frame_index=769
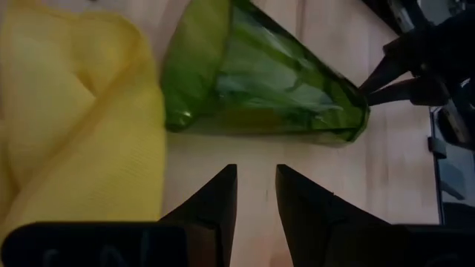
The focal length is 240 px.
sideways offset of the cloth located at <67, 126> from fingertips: left by 0.088 m
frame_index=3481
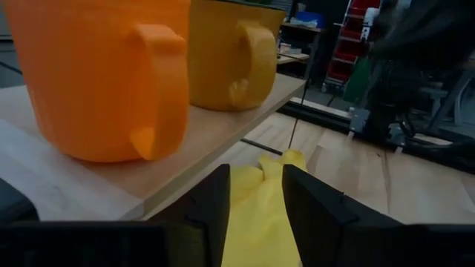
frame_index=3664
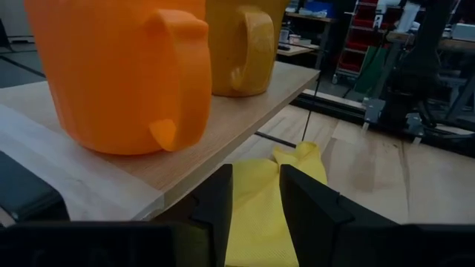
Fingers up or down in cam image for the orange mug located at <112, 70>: up
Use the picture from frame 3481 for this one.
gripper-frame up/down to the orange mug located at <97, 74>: up by 0.045 m
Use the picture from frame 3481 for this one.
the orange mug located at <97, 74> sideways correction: left by 0.075 m
